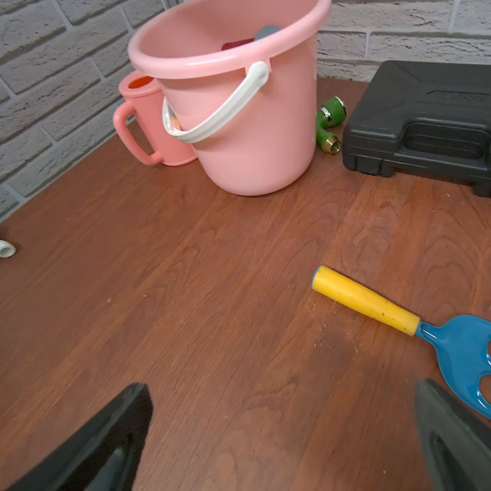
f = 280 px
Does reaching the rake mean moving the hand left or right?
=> Right.
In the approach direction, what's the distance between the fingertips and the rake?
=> 10.6 cm.
